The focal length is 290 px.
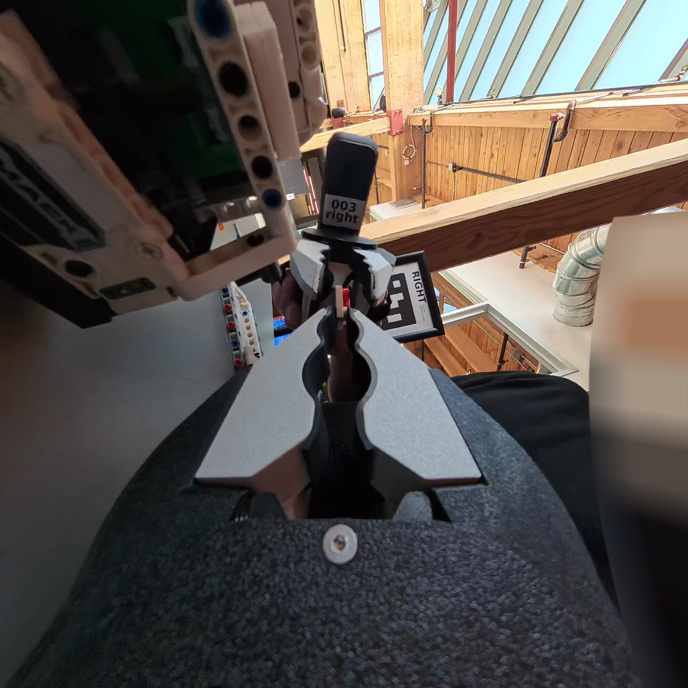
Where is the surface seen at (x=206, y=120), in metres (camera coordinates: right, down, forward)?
(-0.030, -0.049, 0.064)

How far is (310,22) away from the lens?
0.090m

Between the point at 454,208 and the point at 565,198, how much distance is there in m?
0.358

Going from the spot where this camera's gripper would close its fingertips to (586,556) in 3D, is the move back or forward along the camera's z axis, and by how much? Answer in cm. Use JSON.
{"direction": "back", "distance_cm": 10.1}

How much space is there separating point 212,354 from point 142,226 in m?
0.135

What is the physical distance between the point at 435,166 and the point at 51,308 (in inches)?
225.19

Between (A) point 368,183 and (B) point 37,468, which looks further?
(A) point 368,183

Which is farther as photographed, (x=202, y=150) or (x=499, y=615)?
(x=202, y=150)

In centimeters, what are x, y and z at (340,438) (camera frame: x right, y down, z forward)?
(-0.3, 9.3, 28.5)

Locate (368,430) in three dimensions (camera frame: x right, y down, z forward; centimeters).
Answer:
(0.6, 2.3, 7.5)

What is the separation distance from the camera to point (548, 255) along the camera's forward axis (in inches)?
120.15

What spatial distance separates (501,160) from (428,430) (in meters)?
4.417

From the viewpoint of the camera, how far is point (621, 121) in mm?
1989

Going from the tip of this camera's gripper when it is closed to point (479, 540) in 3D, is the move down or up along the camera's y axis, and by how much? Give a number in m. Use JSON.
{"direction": "down", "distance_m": 0.049}

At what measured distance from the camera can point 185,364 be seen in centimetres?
15.1

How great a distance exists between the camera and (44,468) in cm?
7.0

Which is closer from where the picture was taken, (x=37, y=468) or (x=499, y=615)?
(x=499, y=615)

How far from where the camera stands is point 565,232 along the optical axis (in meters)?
1.033

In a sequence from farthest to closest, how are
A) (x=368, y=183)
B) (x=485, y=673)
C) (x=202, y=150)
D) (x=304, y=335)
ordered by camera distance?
(x=368, y=183), (x=304, y=335), (x=202, y=150), (x=485, y=673)

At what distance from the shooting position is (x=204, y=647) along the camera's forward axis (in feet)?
0.129

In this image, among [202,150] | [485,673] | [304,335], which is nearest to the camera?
[485,673]

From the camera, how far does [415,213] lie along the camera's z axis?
1.017 metres

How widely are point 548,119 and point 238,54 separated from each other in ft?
11.517

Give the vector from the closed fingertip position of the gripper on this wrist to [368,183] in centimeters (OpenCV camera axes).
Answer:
(2.3, -13.1, 11.0)

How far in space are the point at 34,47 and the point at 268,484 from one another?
0.087 m

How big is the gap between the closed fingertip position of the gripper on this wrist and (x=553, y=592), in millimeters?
125

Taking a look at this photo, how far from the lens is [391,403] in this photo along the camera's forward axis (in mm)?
83
